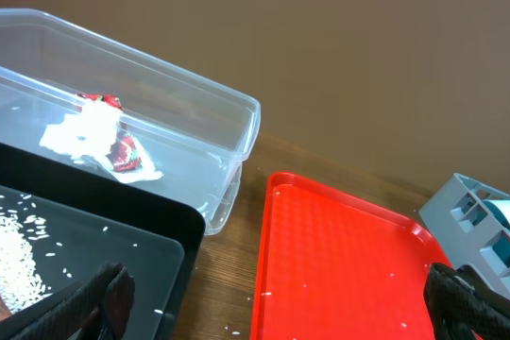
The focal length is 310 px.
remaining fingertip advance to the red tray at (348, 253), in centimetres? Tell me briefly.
Something like 24.1 cm.
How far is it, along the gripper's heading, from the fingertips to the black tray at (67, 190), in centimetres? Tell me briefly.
Roughly 17.3 cm ahead of the tips.
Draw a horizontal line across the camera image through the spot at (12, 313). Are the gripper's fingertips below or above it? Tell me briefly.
In the camera image, the gripper's fingertips are above the spot at (12, 313).
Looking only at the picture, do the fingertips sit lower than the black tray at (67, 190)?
Yes.
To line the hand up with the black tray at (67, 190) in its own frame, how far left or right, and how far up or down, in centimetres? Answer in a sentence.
Move 19.5 cm left and 6.8 cm down.
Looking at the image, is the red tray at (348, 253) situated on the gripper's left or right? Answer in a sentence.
It's right for the red tray at (348, 253).
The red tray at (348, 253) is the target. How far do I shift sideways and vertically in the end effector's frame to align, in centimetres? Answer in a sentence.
Move 9.2 cm right and 20.1 cm down.
